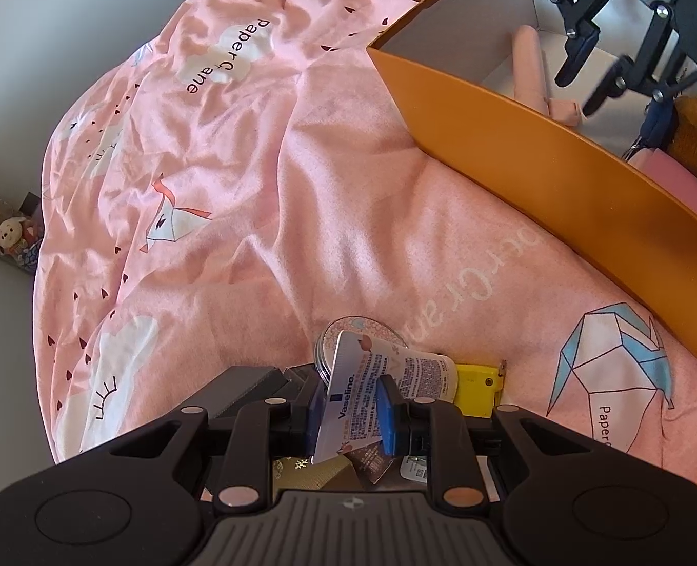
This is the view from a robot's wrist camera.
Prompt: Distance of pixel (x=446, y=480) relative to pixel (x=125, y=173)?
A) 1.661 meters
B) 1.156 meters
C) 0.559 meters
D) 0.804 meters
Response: C

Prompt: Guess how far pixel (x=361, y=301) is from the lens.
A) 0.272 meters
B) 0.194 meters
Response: A

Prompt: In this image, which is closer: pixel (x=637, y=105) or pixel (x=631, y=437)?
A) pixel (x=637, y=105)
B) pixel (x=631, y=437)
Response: B

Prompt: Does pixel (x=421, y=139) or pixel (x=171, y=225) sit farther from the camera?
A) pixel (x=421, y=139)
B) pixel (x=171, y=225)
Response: B

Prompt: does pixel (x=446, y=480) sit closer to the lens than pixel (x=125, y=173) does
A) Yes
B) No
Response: A

